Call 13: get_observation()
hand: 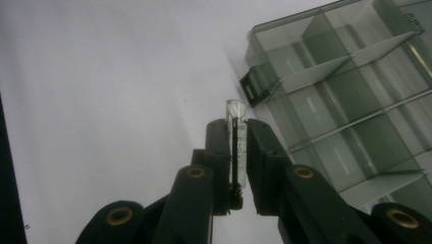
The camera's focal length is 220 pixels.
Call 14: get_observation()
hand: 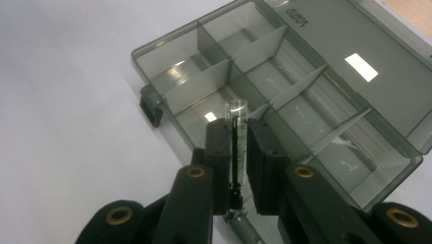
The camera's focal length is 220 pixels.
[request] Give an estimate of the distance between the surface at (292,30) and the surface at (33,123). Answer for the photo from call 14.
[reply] approximately 24 cm
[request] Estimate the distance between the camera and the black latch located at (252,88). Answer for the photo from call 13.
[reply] approximately 18 cm
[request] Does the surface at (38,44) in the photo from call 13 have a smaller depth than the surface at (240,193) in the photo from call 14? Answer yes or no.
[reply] no
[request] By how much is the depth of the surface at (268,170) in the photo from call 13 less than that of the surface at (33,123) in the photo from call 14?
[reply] 12 cm
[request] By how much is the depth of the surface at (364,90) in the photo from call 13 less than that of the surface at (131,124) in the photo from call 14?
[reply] 3 cm
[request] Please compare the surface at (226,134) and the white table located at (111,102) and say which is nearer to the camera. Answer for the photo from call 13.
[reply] the surface at (226,134)
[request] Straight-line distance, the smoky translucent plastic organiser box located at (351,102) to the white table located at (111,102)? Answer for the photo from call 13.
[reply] approximately 20 cm
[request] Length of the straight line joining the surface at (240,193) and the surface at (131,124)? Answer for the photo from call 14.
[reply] approximately 14 cm
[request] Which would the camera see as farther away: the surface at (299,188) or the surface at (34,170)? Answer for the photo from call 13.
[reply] the surface at (34,170)
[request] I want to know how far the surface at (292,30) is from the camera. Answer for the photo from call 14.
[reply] approximately 19 cm
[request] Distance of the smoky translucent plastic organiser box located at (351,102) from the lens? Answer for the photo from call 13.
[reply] approximately 18 cm
